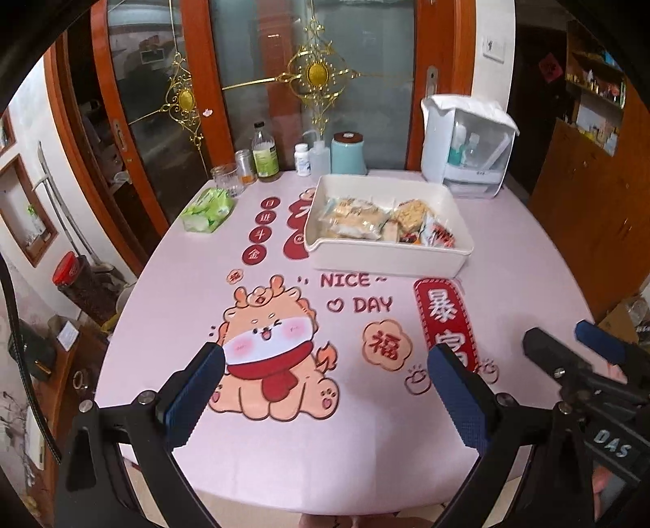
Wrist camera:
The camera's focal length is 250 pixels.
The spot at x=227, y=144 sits 71.5 centimeters from the camera.
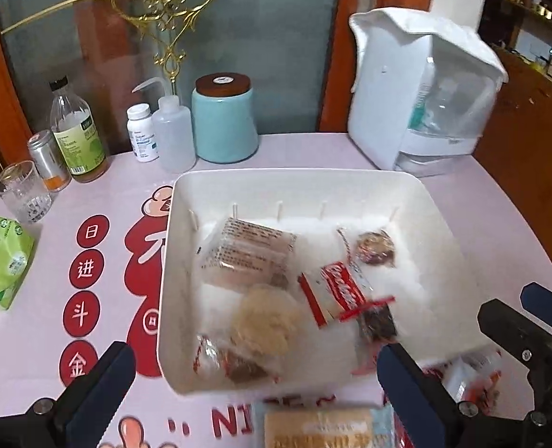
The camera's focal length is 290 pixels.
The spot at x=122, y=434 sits 20.2 centimeters from the camera.
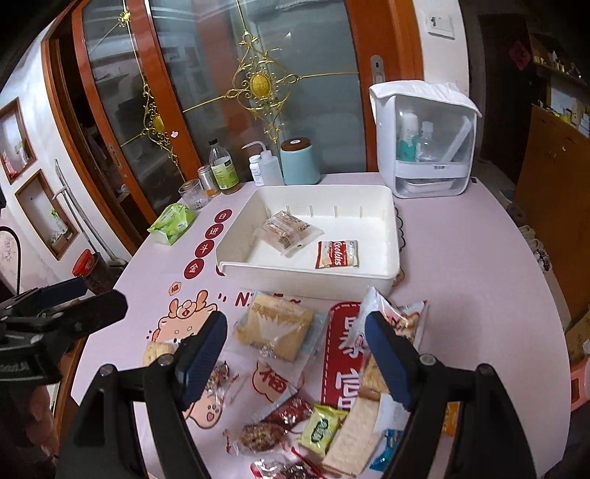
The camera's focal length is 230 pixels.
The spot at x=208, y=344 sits 8.7 centimeters from the camera.
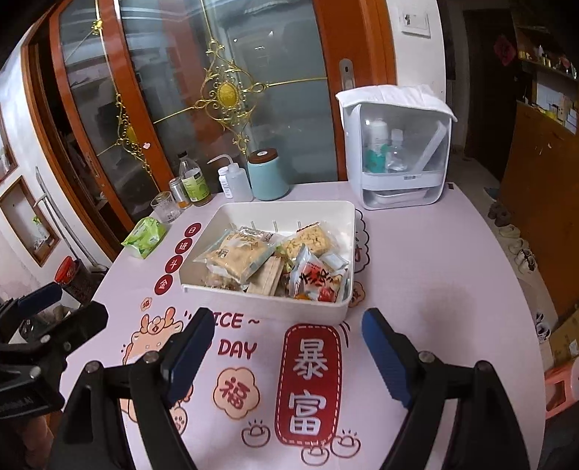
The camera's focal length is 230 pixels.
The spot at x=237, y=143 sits 68.3 centimeters from the camera.
